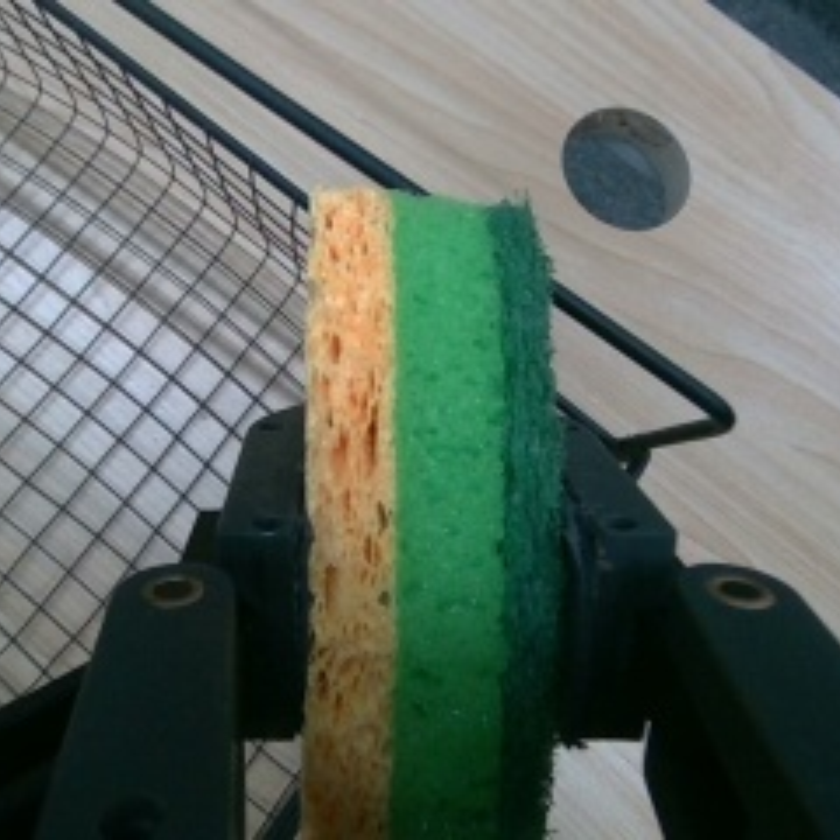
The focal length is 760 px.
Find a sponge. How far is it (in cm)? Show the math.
Location: (428, 428)
Edges: (309, 512), (554, 512)
Apparent span = 554 - 309 = 245 px
Actual span ≈ 2.4 cm
Depth = focal length · actual span / apparent span = 760 · 2.4 / 245 = 7.4 cm
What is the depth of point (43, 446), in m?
0.230
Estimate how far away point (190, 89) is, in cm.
26.1
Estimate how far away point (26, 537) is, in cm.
22.4
